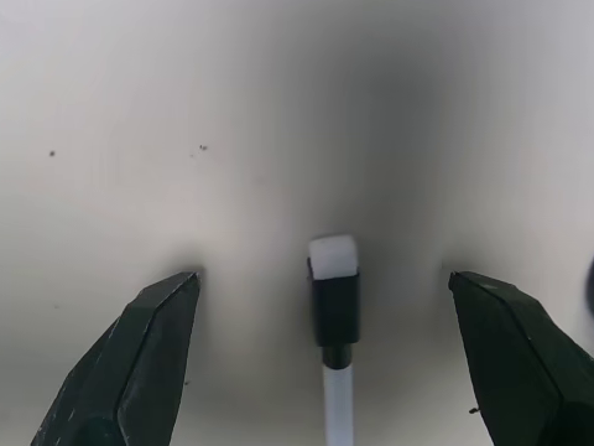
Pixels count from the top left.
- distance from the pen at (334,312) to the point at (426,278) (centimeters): 2.8
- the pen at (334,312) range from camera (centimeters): 12.3
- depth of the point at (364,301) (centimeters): 13.4
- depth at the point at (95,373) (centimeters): 7.7
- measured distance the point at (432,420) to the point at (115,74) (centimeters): 14.2
